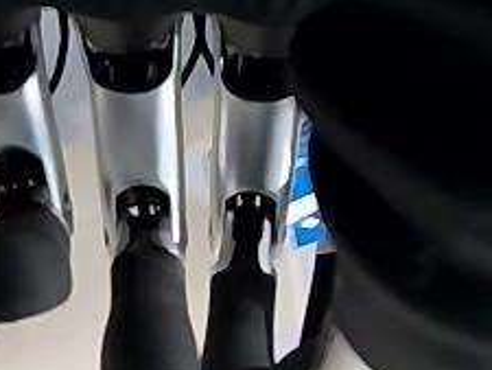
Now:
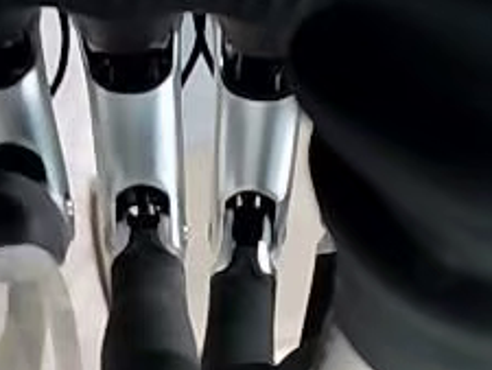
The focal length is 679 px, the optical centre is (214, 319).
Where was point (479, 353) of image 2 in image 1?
on the gripper
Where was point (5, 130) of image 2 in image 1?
on the gripper
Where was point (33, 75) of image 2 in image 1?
on the gripper
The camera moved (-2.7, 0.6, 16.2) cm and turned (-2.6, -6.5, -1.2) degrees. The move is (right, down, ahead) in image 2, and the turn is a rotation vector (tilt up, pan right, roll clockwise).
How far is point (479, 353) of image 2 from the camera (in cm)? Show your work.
Same point in image 1: it moves with the camera, so can't triangulate
Depth ≈ 6.5 cm
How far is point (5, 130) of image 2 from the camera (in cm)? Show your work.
Same point in image 1: it moves with the camera, so can't triangulate
Depth ≈ 11.5 cm
